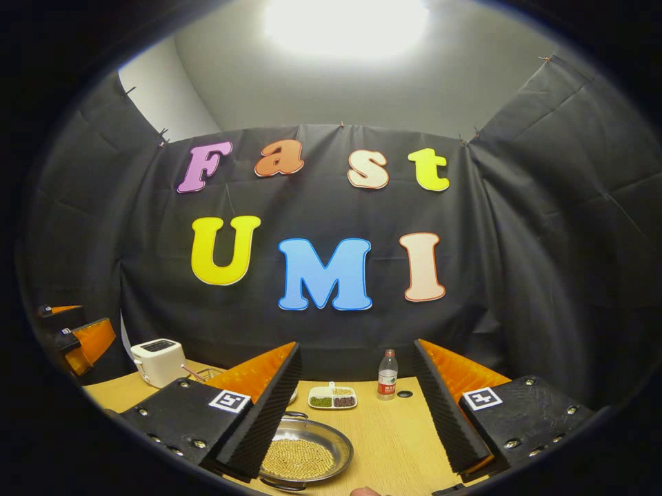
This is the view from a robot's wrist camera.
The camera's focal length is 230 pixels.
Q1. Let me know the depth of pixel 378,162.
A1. 889 mm

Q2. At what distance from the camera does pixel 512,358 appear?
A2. 492 mm

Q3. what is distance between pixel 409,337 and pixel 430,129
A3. 2441 mm

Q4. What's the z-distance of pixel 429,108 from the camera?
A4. 1715 mm

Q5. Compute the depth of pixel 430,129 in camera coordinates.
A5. 1992 mm

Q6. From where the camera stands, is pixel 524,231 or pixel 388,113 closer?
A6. pixel 524,231

